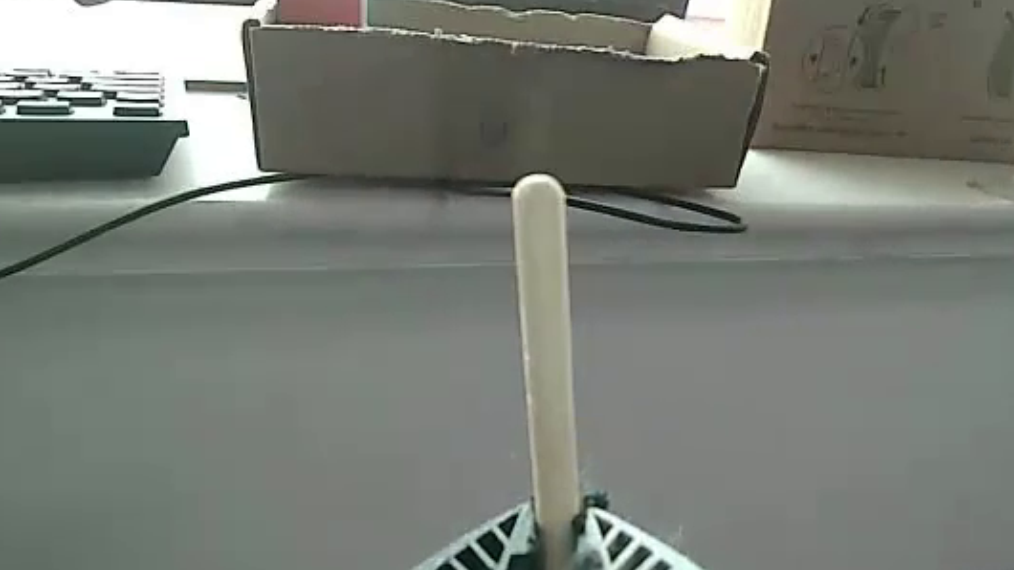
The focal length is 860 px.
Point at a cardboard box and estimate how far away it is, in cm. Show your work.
Position in the image: (498, 100)
Edges: (248, 80), (756, 107)
Size in pixels = sqrt((756 - 248)**2 + (107 - 80)**2) = 509 px
Physical size ~ 17.1 cm
Distance from the camera = focal length * physical size / size in pixels = 860 * 17.1 / 509 = 28.9 cm
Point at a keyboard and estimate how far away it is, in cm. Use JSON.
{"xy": [56, 121], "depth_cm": 26.8}
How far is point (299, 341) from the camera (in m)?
0.362
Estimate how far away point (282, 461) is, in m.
0.391
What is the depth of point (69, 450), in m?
0.361
